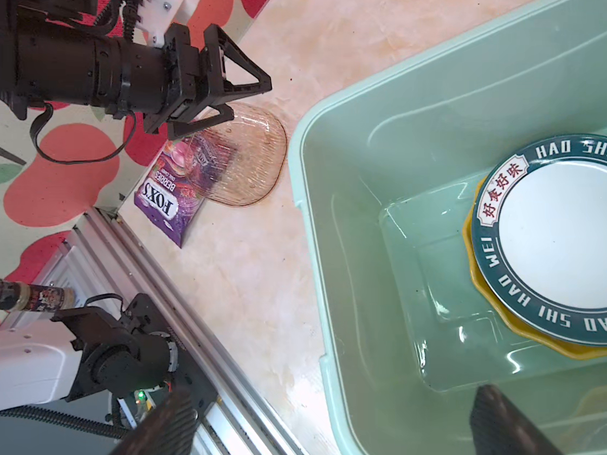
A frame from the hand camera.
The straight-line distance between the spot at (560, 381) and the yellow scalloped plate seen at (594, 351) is four centimetres.
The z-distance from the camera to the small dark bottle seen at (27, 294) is fifty-eight centimetres.
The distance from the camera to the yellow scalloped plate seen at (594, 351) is thirty centimetres.
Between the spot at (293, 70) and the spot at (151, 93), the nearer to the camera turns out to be the spot at (151, 93).
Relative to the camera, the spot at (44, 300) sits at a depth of sixty centimetres.
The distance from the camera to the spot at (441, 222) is forty-one centimetres.
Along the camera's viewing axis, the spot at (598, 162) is thirty-two centimetres out.
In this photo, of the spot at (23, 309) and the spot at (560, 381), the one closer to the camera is the spot at (560, 381).
